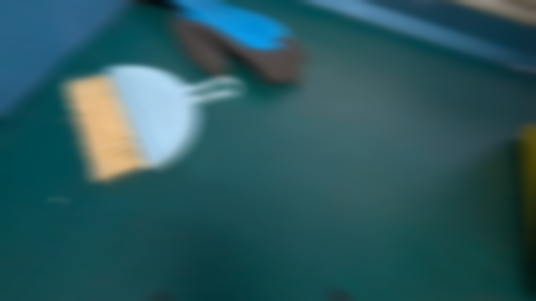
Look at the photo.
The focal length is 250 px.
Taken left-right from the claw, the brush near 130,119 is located 107 mm left.
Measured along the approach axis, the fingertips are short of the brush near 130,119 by 145 mm.
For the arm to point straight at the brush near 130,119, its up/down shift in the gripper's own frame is 9 mm up.
